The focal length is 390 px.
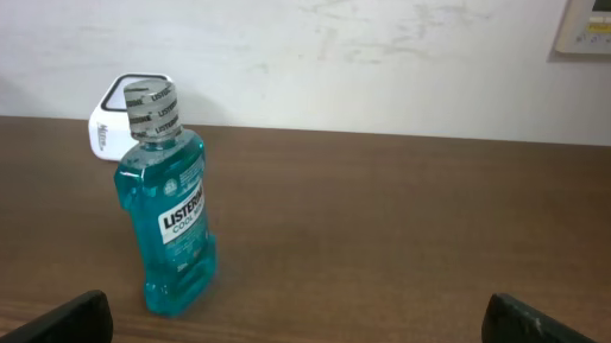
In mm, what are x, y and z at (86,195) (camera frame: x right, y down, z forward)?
(-258, 28, 443)

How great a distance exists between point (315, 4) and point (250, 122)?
0.21m

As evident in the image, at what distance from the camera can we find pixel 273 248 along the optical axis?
14.71 inches

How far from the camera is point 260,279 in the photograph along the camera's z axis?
0.34m

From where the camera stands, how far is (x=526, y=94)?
0.60 meters

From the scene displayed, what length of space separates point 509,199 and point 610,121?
0.952 ft

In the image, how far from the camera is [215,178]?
0.49 metres

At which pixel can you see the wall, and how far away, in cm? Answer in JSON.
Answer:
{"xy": [394, 43], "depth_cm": 56.9}

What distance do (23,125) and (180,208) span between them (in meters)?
0.53

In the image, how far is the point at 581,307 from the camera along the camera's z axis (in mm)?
325

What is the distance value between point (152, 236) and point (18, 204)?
0.891ft

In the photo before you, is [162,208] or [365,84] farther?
[365,84]

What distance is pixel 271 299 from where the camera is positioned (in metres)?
0.32

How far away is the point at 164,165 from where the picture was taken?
9.66 inches

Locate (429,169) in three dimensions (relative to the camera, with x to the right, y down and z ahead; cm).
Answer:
(17.0, -0.3, 53.4)

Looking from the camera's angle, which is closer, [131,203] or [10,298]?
[131,203]

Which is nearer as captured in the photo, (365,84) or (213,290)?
(213,290)

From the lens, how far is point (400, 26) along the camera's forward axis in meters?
0.56
